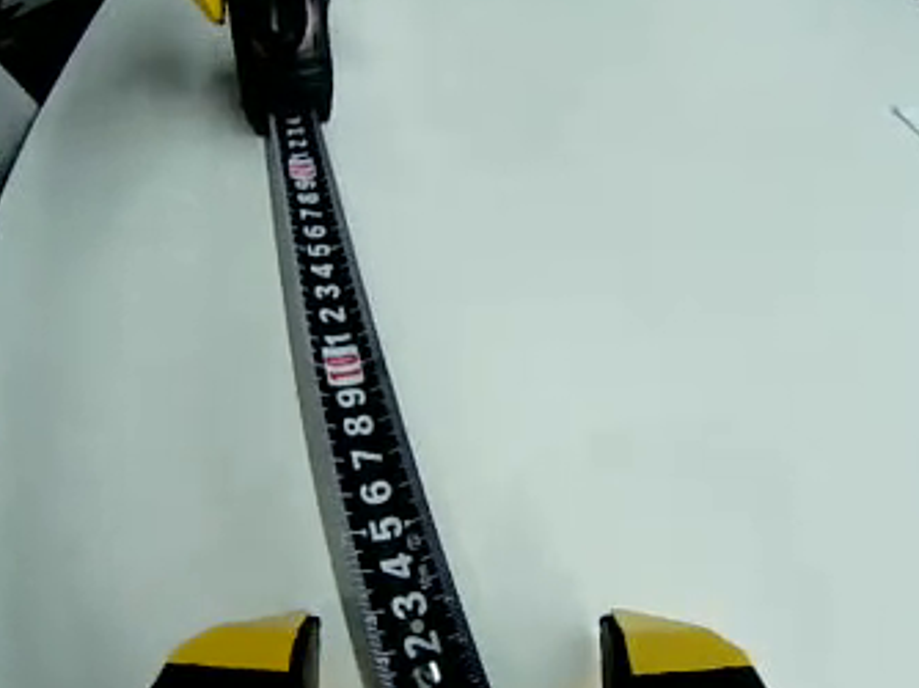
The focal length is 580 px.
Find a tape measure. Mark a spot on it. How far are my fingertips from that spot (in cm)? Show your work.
Where the fingertips would meet: pixel (461, 612), depth ~ 12.5 cm
Tape measure: pixel (425, 672), depth ~ 11.4 cm
Ahead = object depth - fingertip depth = 11.4 - 12.5 = -1.1 cm
Right of the fingertips ~ -0.8 cm
Down from the fingertips ~ 1.0 cm
Distance = sqrt(ahead**2 + right**2 + down**2) = sqrt((-1.1)**2 + (-0.8)**2 + 1.0**2) = 1.7 cm
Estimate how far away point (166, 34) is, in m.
0.342
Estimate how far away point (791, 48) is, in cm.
35.6
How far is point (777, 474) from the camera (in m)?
0.157
